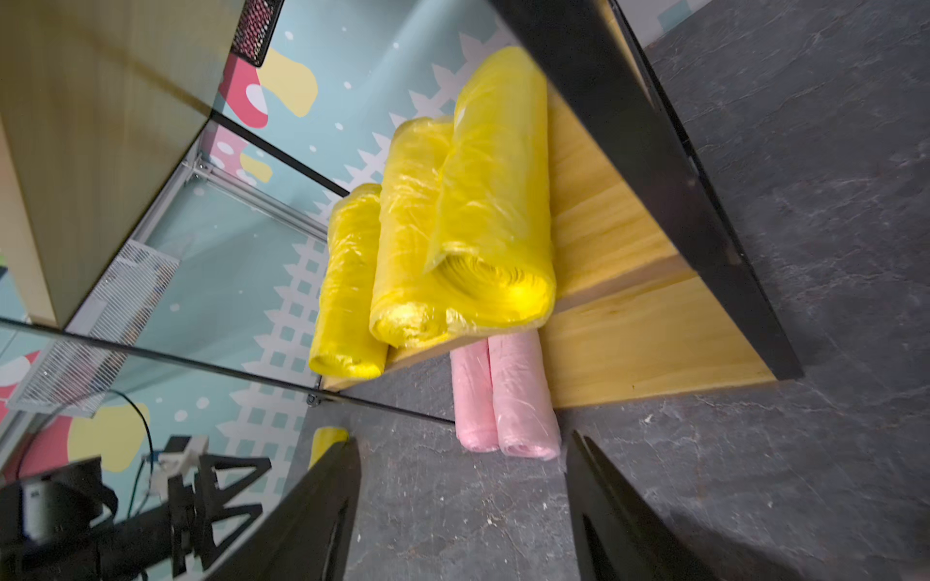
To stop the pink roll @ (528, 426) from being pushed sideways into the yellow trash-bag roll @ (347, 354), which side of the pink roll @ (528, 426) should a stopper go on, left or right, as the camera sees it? left
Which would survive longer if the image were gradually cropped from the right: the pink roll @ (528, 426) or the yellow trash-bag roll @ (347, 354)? the yellow trash-bag roll
